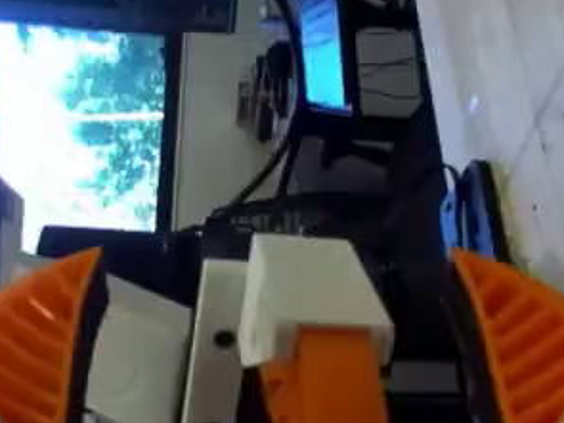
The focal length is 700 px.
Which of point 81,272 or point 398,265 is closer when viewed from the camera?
point 81,272

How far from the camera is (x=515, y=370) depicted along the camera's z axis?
124mm

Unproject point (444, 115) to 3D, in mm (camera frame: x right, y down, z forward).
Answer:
(127, -75, 555)

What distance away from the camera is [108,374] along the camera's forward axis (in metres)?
0.277

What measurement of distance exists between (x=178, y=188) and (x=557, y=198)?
2.448 metres

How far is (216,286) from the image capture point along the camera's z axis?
0.243 metres

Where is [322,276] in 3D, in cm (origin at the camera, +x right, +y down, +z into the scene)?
(1.2, 2.0, 21.4)

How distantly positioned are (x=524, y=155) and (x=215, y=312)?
259 mm

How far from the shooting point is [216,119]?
2853 mm

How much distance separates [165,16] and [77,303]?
2.056 metres

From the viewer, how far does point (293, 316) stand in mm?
188

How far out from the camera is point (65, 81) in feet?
9.972

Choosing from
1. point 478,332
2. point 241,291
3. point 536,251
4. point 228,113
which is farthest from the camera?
point 228,113

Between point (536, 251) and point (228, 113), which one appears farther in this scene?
point (228, 113)

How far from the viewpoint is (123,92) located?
308.4 centimetres

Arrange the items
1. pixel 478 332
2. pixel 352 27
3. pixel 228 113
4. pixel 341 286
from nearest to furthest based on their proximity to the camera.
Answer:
pixel 478 332
pixel 341 286
pixel 352 27
pixel 228 113

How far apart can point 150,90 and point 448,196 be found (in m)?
2.719

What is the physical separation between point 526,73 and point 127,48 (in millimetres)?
2918

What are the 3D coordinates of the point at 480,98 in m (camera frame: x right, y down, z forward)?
(0.138, -0.079, 0.493)

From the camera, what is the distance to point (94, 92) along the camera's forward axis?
3.063 meters

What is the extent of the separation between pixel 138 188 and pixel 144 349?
272.8 centimetres

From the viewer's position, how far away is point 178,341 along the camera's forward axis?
0.887 ft
